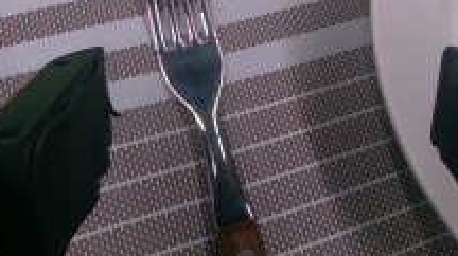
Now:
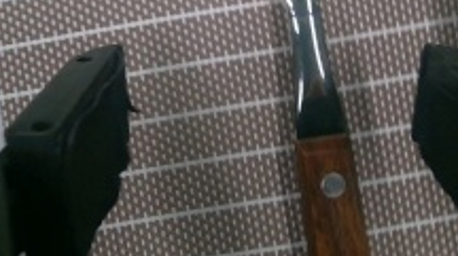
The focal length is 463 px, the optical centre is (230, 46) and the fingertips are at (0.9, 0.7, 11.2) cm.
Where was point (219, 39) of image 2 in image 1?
[153, 159]
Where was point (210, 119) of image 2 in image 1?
[152, 222]
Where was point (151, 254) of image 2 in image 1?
out of view
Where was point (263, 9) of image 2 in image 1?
[184, 134]
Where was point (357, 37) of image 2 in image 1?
[253, 146]
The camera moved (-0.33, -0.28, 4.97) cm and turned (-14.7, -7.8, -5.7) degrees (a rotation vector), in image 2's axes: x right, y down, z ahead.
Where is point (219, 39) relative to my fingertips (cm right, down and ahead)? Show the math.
Same point in image 1: (153, 159)
Lens distortion: small
Corrected for the turn = (153, 159) rotated by (14.7, 7.8, 5.7) degrees = (214, 33)
Parallax in y = 33 − 39 = -6 px, too small to triangulate
Depth by eye ≈ 12.2 cm
Right of the camera = (x − centre x) × depth / focal length = (219 − 230) × 12.2 / 463 = -0.3 cm
Down from the camera = (y − centre y) × depth / focal length = (39 − 46) × 12.2 / 463 = -0.2 cm
From the fingertips = (right, down, depth) − fingertips = (-0.3, -0.2, 12.2) − (0.9, 0.7, 11.2) = (-1.2, -0.9, 1.0) cm
Between the fingers? maybe
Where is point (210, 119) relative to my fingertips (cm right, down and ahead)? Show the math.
Same point in image 1: (152, 222)
Lens distortion: small
Corrected for the turn = (152, 222) rotated by (14.7, 7.8, 5.7) degrees = (208, 89)
Parallax in y = 89 − 119 = -30 px
Pixels from centre = 89 − 46 = 43 px
Depth = (focal length × move down − pixels from centre × move ahead) / parallax = (463 × (-0.28) − 43 × 4.97) / (-30) = (-129.64 − 213.71) / (-30) = -343.35 / (-30) = 11.4 cm
Right of the camera = (x − centre x) × depth / focal length = (210 − 230) × 11.4 / 463 = -0.5 cm
Down from the camera = (y − centre y) × depth / focal length = (119 − 46) × 11.4 / 463 = 1.8 cm
From the fingertips = (right, down, depth) − fingertips = (-0.5, 1.8, 11.4) − (0.9, 0.7, 11.2) = (-1.4, 1.1, 0.2) cm
Between the fingers? maybe
